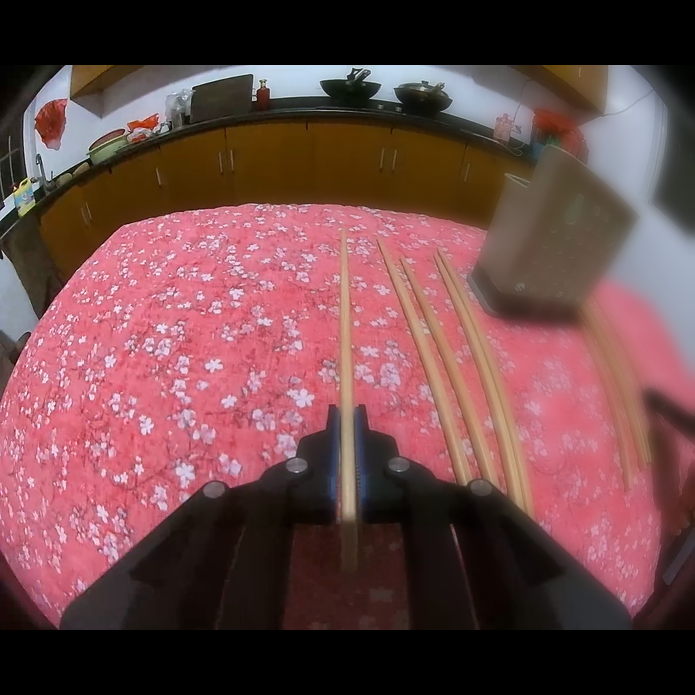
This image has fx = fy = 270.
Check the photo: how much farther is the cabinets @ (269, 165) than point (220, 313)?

0.812 metres

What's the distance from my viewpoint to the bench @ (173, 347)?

0.145 metres

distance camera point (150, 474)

0.096 metres

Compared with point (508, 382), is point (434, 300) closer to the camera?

no

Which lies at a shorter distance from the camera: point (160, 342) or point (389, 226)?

point (160, 342)

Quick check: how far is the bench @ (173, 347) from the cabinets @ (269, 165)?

1.211 metres

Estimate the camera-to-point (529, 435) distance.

0.127 metres

